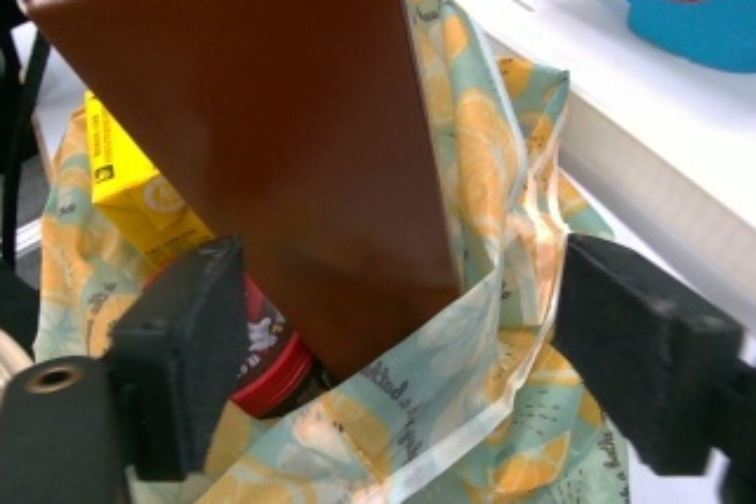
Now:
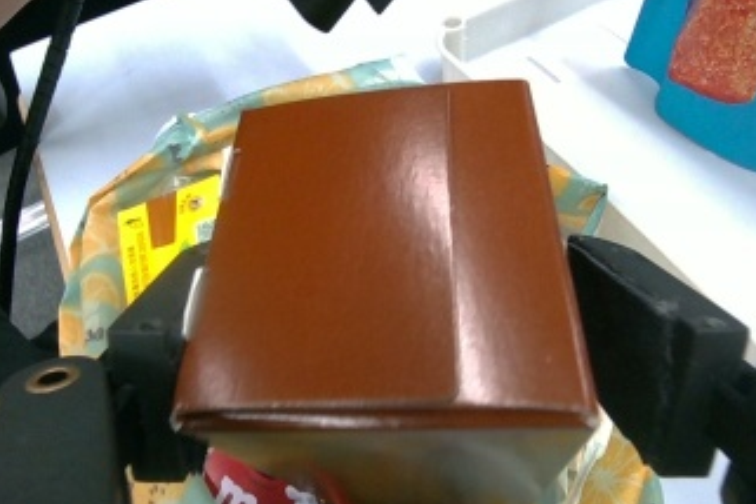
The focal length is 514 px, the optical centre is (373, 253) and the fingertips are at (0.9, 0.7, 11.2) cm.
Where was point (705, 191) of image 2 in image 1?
[679, 94]
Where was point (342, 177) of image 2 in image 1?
out of view
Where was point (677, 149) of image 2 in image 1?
[652, 61]
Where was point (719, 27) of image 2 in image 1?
out of view
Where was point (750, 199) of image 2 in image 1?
[726, 98]
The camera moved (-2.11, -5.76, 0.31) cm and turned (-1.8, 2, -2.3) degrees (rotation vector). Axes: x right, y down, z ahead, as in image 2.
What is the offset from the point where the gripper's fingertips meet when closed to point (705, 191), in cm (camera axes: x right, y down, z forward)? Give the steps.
Match in image 1: (679, 94)
Lens distortion: small
With the camera's turn undone = (679, 94) rotated by (1.8, -2, 2.3) degrees = (664, 92)
Shift in y = 92 − 191 = -99 px
Pixels from centre = 92 − 253 = -161 px
Depth = (focal length × move down − pixels from centre × move ahead) / shift = (514 × (-5.76) − (-161) × 0.31) / (-99) = (-2960.64 − (-49.91)) / (-99) = -2910.73 / (-99) = 29.4 cm
Right of the camera ≈ 19.2 cm
Down from the camera ≈ -3.6 cm
Offset = (right, down, depth) − fingertips = (19.2, -3.6, 29.4) − (0.9, 0.7, 11.2) = (18.3, -4.3, 18.2) cm
Between the fingers? no
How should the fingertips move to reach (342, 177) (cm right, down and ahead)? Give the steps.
Match in image 1: out of view, so can't triangulate
Depth by eye ≈ 8.5 cm
Right of the camera = (x − centre x) × depth / focal length = (342 − 373) × 8.5 / 514 = -0.5 cm
Down from the camera = (y − centre y) × depth / focal length = (177 − 253) × 8.5 / 514 = -1.3 cm
Offset = (right, down, depth) − fingertips = (-0.5, -1.3, 8.5) − (0.9, 0.7, 11.2) = (-1.4, -2.0, -2.7) cm
Between the fingers? no
